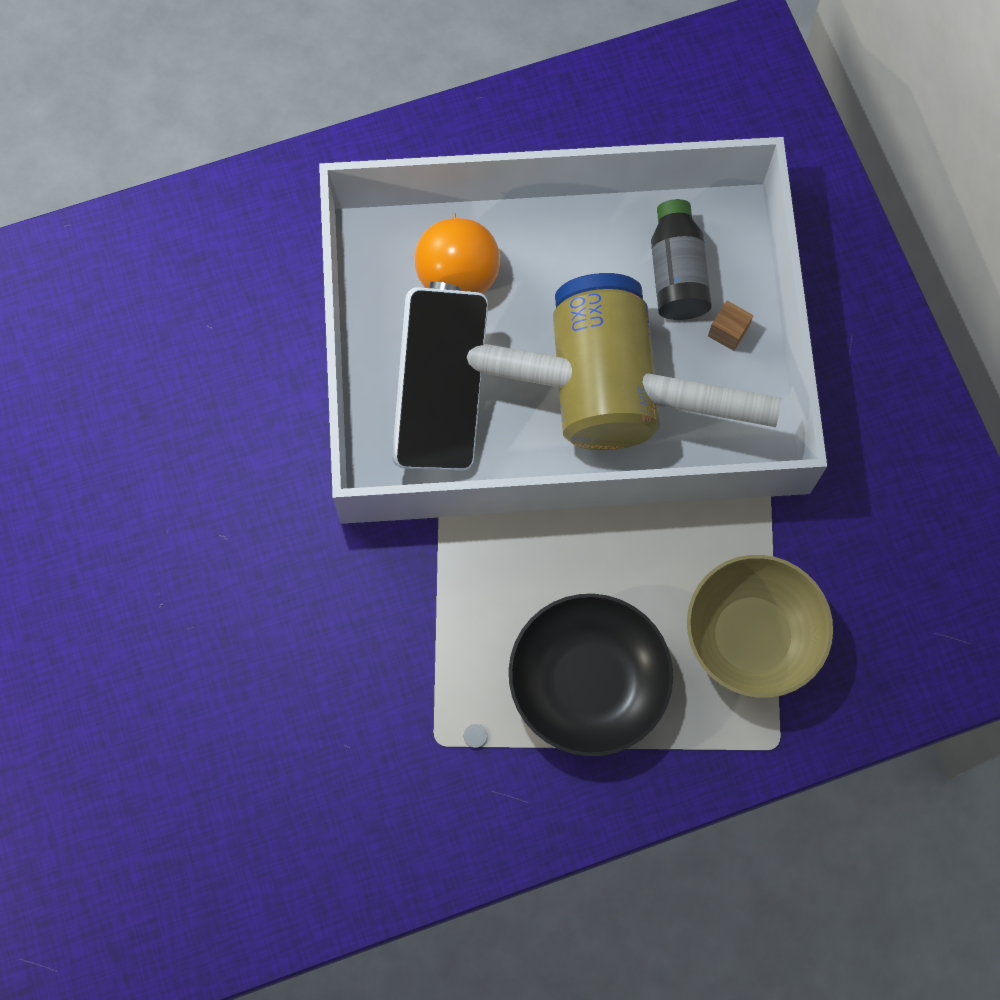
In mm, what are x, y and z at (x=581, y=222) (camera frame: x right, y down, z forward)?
(73, -249, 1473)

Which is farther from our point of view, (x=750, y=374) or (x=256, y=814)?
(x=750, y=374)

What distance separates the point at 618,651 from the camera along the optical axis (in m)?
1.35

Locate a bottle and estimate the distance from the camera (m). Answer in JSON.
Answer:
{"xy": [680, 263], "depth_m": 1.411}

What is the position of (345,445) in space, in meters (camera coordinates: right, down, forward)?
(-0.132, -0.047, 1.409)

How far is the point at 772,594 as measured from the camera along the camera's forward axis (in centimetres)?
136.6

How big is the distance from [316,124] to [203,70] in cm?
18.3

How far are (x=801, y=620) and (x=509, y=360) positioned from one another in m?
0.32

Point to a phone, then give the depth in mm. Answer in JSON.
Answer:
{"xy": [438, 379], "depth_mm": 1362}

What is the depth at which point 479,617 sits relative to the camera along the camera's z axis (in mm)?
1367

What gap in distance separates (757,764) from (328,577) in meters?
0.39

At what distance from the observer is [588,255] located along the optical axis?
1464mm

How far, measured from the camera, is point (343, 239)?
1467mm

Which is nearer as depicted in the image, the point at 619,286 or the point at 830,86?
the point at 619,286

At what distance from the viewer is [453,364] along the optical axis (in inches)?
53.76

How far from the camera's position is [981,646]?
136.4 cm

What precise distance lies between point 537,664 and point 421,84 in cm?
120.9

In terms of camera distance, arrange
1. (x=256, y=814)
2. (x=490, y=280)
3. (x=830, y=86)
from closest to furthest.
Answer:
1. (x=256, y=814)
2. (x=490, y=280)
3. (x=830, y=86)

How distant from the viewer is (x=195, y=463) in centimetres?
140.7
